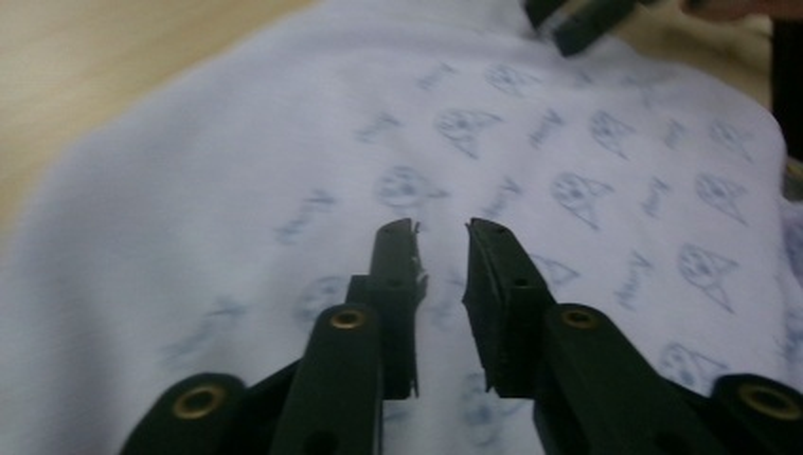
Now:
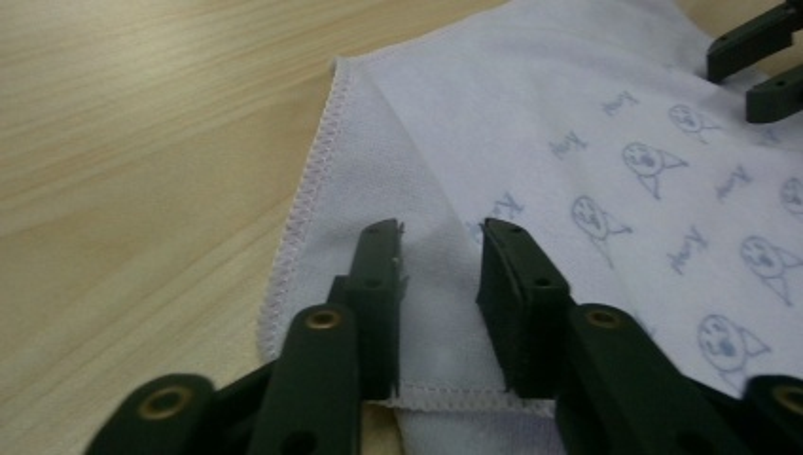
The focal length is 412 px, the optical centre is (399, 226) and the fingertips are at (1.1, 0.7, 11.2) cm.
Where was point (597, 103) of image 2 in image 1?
[412, 80]
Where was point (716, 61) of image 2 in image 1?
[533, 11]
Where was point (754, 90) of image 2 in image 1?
[560, 29]
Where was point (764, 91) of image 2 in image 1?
[568, 30]
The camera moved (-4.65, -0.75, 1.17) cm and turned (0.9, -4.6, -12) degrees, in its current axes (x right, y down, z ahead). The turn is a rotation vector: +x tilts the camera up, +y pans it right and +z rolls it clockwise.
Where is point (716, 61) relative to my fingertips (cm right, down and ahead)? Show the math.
Same point in image 1: (533, 11)
Lens distortion: small
Without the rotation = (533, 11) rotated by (-0.9, 4.6, 12) degrees = (612, 49)
Disparity in x = 612 − 716 = -104 px
Pixels from centre = 612 − 399 = 213 px
Depth = (focal length × move right − pixels from centre × move ahead) / disparity = (412 × (-4.65) − 213 × 1.17) / (-104) = (-1915.8 − 249.21) / (-104) = -2165.01 / (-104) = 20.8 cm
Right of the camera ≈ 16.2 cm
Down from the camera ≈ -8.5 cm
Offset = (right, down, depth) − fingertips = (16.2, -8.5, 20.8) − (1.1, 0.7, 11.2) = (15.1, -9.2, 9.6) cm
Between the fingers? no
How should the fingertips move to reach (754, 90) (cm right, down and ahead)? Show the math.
Same point in image 1: (560, 29)
Lens distortion: small
Without the rotation = (560, 29) rotated by (-0.9, 4.6, 12) degrees = (637, 72)
Disparity in x = 637 − 754 = -117 px
Pixels from centre = 637 − 399 = 238 px
Depth = (focal length × move right − pixels from centre × move ahead) / disparity = (412 × (-4.65) − 238 × 1.17) / (-117) = (-1915.8 − 278.46) / (-117) = -2194.26 / (-117) = 18.8 cm
Right of the camera ≈ 16.4 cm
Down from the camera ≈ -6.3 cm
Offset = (right, down, depth) − fingertips = (16.4, -6.3, 18.8) − (1.1, 0.7, 11.2) = (15.3, -7.0, 7.6) cm
Between the fingers? no
